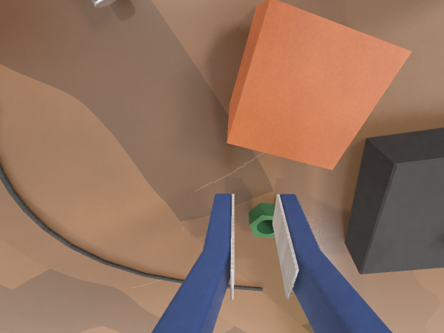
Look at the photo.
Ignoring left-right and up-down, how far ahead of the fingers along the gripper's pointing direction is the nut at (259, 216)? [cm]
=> 1.3 cm.
